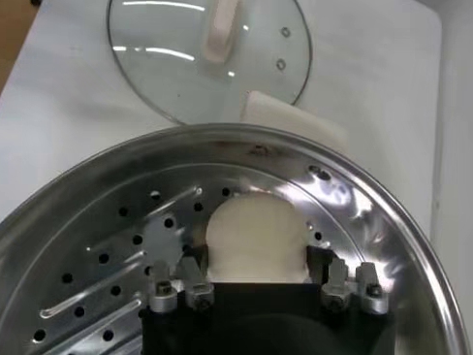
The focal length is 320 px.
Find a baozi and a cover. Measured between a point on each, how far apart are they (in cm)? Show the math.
Baozi: at (255, 239), depth ≈ 22.4 cm
Cover: at (162, 70), depth ≈ 40.5 cm
Gap in the image plane ≈ 21.2 cm
Depth gap = 40.5 − 22.4 = 18.1 cm
Distance = √(gap in the image plane² + depth gap²) = √(21.2² + 18.1²) = 27.9 cm
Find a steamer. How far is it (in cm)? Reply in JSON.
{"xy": [395, 250], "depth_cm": 24.1}
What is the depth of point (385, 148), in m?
0.48
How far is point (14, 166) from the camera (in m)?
0.34
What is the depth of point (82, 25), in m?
0.39
